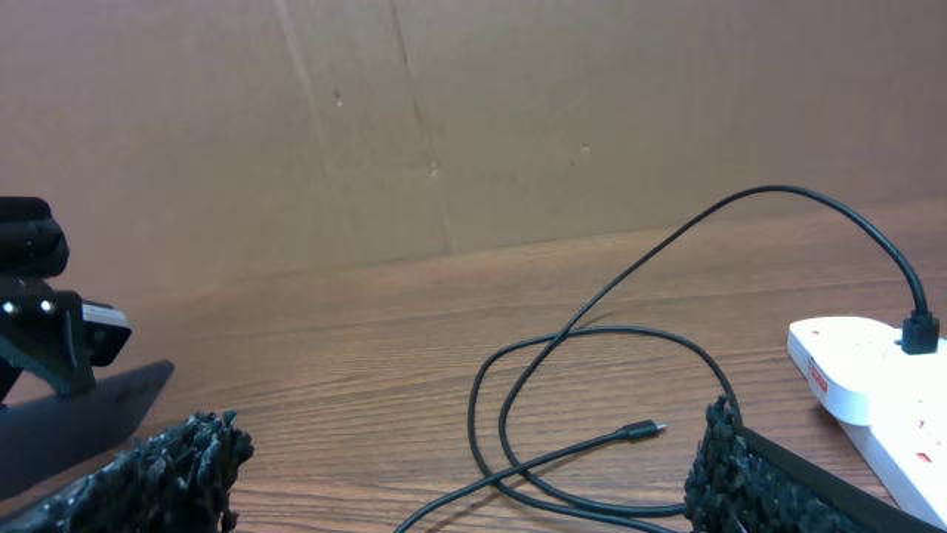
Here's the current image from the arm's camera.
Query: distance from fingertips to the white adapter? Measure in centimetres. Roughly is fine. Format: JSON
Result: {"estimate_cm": 27}
